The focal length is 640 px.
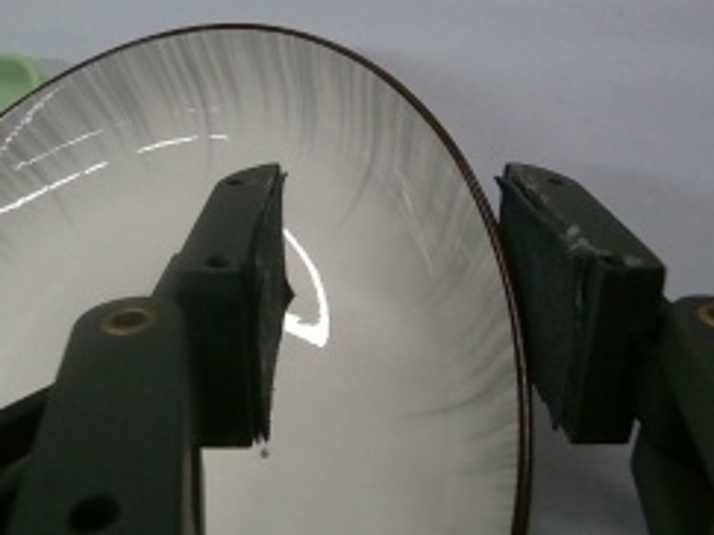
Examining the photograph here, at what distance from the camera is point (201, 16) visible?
0.203 metres

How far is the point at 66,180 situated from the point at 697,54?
0.512 feet

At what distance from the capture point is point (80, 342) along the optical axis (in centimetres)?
7.0

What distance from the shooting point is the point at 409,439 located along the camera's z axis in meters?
0.110

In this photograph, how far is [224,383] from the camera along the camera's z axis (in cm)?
8.0

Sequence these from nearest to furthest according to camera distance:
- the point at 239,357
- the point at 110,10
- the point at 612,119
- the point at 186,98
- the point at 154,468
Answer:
the point at 154,468 → the point at 239,357 → the point at 612,119 → the point at 186,98 → the point at 110,10

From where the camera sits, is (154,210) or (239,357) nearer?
(239,357)

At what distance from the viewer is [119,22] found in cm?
22.2

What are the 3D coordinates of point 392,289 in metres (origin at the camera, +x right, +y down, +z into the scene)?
(0.007, 0.004, 0.123)

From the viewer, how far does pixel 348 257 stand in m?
0.132

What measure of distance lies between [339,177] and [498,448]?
2.67 inches

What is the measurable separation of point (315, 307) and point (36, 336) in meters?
0.082

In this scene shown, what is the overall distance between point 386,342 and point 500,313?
40mm

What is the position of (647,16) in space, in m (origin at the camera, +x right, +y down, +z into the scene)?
(0.063, -0.054, 0.135)

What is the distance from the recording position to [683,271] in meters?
0.113

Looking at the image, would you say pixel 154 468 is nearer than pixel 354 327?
Yes

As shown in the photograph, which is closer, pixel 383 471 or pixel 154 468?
pixel 154 468

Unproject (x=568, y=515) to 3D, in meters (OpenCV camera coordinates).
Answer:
(0.034, 0.040, 0.105)

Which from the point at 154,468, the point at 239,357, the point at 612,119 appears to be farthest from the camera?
the point at 612,119

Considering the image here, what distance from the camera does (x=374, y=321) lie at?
12.4 centimetres

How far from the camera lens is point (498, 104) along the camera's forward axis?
142 mm

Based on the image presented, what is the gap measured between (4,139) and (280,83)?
0.271ft
